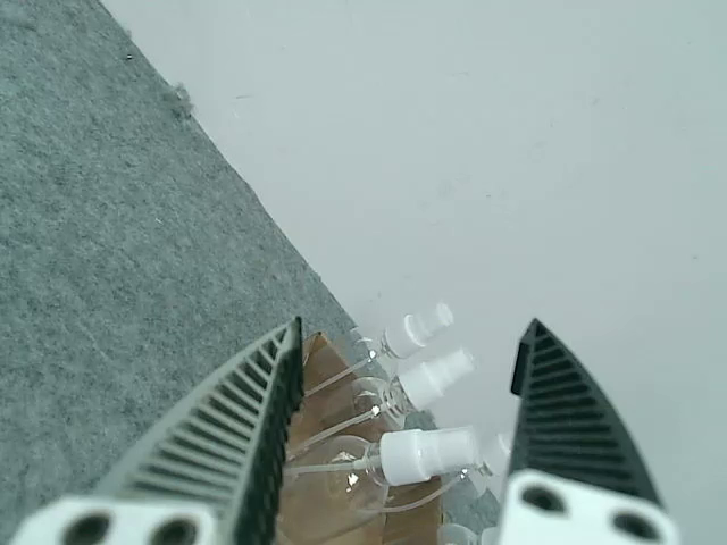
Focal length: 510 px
In camera coordinates, point (536, 186) has a depth of 450 mm.
From the lens, point (195, 123) is about 472 mm away.
From the viewpoint of this photo, point (573, 70) is 411 mm away.
The depth of point (181, 143) exceeds that of point (369, 451) by 204 mm.
Looking through the camera, point (152, 271) is about 324 mm away.
